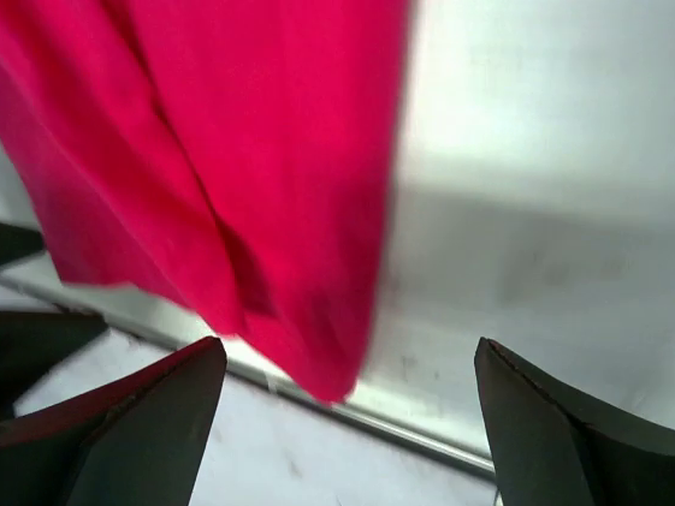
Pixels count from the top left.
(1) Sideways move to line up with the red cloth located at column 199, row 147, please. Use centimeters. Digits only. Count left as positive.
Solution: 5.2
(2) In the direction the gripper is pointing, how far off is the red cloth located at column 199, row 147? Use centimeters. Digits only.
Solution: 5.6
